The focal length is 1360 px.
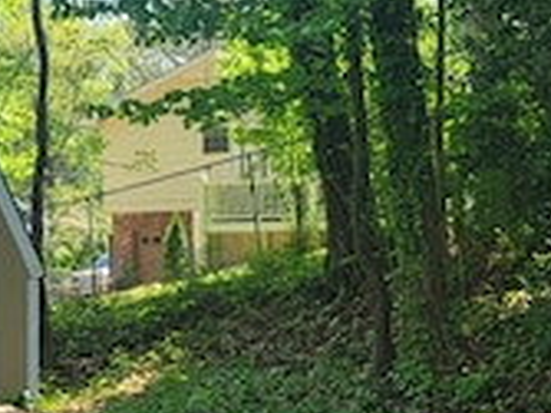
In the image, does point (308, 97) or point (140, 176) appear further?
point (140, 176)

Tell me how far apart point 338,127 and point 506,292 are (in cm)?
246

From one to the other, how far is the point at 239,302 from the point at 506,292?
13.7 feet

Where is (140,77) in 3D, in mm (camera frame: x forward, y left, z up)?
(48476, 4825, 4574)

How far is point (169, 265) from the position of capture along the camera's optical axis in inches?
851

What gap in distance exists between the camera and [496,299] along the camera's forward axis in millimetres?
10522

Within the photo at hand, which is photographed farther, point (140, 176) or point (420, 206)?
point (140, 176)

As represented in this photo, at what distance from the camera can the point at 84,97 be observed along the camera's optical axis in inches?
1285

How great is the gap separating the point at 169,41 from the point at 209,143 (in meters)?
19.4

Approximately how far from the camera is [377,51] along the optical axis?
1012 centimetres

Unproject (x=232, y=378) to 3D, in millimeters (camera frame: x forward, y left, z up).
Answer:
(10908, 346, -1373)

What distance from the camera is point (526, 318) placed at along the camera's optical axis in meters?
9.66

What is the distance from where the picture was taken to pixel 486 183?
9.77 m

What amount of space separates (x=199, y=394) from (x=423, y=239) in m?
2.02

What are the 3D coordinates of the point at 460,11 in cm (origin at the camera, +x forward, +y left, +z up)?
(1017, -129, 139)

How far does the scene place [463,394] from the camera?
30.3 feet

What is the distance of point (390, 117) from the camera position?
1018 centimetres

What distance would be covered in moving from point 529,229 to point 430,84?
1371 mm

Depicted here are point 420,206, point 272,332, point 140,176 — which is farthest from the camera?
point 140,176

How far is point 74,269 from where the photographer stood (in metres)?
35.2

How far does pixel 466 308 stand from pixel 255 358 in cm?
216

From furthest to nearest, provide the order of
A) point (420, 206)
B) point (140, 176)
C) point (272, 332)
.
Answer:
1. point (140, 176)
2. point (272, 332)
3. point (420, 206)
